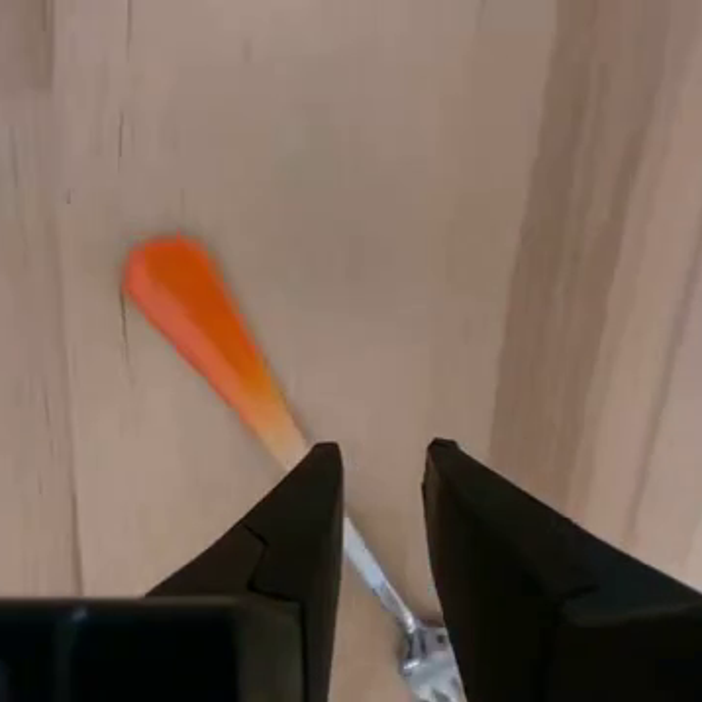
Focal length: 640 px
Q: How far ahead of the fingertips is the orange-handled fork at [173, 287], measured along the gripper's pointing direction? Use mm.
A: 56 millimetres.
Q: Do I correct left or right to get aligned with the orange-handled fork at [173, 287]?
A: Left.
